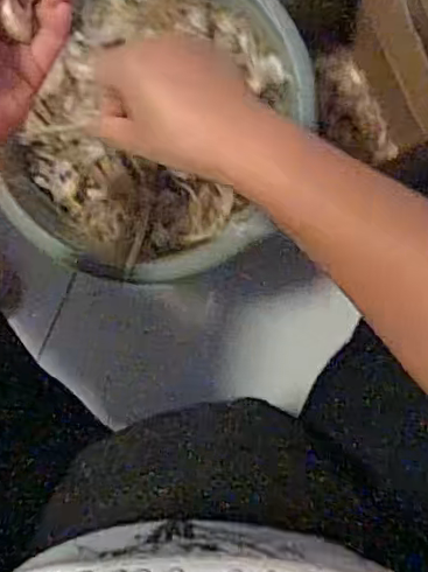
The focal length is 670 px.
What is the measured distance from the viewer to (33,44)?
368mm

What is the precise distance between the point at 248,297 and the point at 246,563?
55.3 centimetres

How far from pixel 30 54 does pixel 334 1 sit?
1.544 feet

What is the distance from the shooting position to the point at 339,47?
2.447 feet

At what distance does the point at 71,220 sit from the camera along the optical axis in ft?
1.91

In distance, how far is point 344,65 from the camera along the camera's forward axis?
75.3cm

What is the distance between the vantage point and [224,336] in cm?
81.9

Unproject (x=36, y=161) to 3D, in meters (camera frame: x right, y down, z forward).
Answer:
(-0.158, -0.113, 0.583)

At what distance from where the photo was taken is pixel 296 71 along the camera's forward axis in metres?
0.52

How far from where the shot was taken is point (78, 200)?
1.917 ft

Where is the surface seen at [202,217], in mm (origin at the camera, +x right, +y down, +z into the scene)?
(-10, -63, 585)

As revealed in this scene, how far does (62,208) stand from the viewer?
58.4 cm

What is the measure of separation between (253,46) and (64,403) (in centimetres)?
32.5

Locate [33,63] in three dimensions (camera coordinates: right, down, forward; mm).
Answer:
(-103, -128, 368)

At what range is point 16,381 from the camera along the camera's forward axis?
496mm
